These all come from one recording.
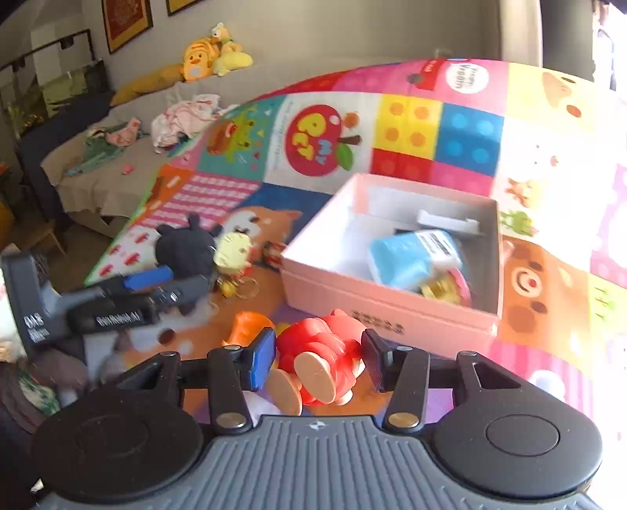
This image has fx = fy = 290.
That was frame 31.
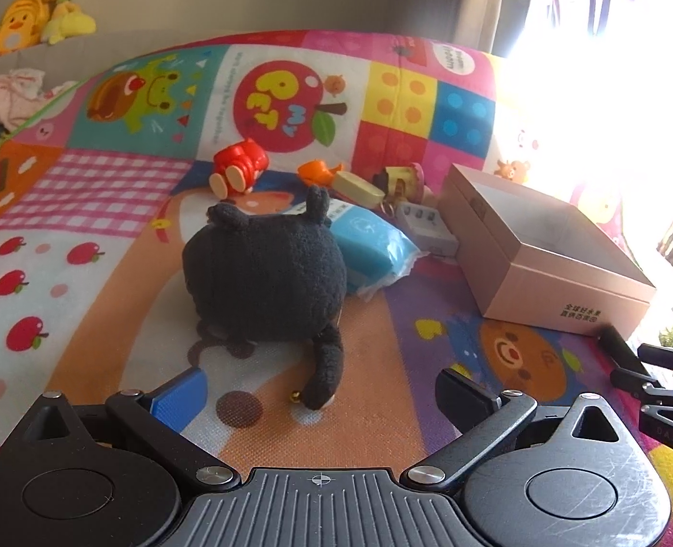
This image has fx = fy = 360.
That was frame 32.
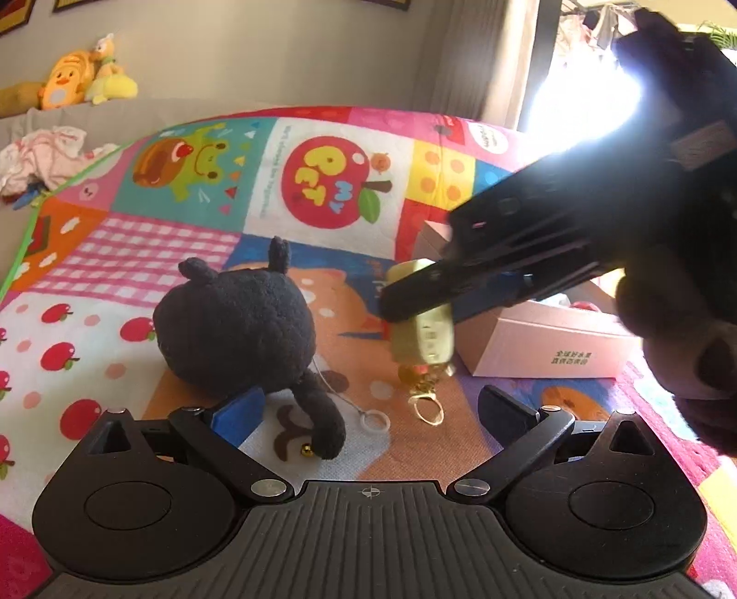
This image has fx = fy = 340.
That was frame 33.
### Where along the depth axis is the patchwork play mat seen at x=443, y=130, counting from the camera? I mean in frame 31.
About 14.7 inches.

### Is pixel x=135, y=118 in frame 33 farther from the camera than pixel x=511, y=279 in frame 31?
Yep.

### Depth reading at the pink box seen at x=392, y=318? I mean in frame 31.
About 9.3 inches.

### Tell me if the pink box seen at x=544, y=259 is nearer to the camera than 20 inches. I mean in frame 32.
Yep.

